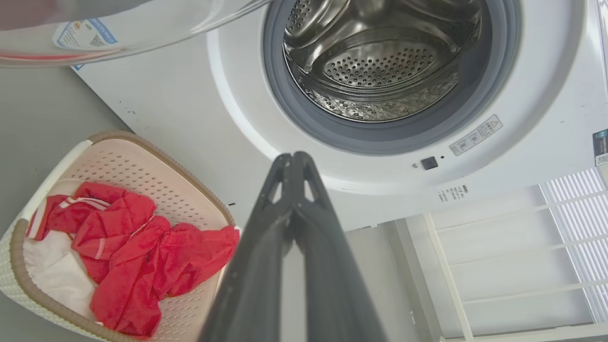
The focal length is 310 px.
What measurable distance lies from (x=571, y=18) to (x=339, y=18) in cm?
50.0

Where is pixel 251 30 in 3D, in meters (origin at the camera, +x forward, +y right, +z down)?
(0.431, -0.077, -0.204)

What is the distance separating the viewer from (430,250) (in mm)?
2052

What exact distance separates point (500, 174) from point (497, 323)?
1.855 metres

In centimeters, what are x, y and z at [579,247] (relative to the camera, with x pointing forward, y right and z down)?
(169.2, 149.7, 41.9)

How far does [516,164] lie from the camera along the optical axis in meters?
0.487

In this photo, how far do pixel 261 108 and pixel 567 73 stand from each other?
0.435 metres

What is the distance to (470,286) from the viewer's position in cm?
197.0

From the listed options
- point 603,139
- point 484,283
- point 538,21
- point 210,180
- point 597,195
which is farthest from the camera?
point 484,283

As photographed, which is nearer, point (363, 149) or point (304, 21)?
point (363, 149)

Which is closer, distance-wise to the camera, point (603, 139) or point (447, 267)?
point (603, 139)

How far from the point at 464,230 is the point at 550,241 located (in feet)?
1.451

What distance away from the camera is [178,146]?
57.9cm

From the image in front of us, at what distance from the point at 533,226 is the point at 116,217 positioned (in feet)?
6.847

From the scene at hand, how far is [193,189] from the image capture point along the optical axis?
20.68 inches

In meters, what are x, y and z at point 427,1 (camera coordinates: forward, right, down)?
(0.665, 0.278, -0.382)

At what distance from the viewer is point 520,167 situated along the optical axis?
0.490 m

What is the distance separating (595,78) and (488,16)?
16.7 centimetres

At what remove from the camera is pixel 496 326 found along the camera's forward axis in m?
1.902

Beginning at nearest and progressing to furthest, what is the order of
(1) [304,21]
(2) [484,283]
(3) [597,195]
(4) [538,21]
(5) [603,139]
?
(4) [538,21], (5) [603,139], (1) [304,21], (3) [597,195], (2) [484,283]

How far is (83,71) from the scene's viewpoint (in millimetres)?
503

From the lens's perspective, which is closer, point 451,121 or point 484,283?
point 451,121

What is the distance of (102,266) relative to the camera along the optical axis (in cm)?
45.5
